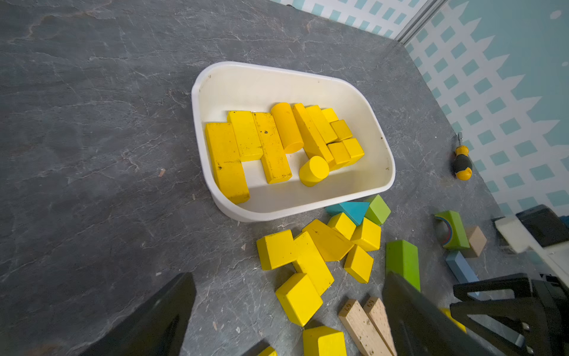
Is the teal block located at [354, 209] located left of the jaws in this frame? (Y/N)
N
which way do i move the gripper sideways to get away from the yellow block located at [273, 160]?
right
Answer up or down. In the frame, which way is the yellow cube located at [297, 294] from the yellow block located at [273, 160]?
down
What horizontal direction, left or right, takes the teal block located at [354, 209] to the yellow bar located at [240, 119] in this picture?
left
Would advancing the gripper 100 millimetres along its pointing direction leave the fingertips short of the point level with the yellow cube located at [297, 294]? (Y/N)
N
